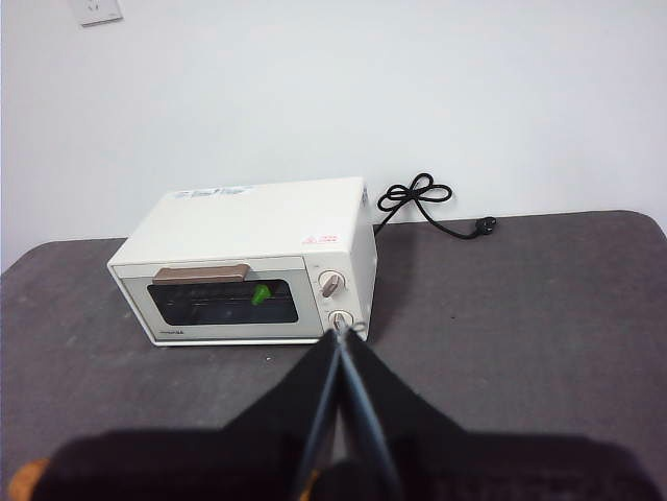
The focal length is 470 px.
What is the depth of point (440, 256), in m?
0.909
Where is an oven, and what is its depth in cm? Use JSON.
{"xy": [245, 262], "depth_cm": 64.7}
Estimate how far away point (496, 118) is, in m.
0.872
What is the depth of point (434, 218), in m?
1.013
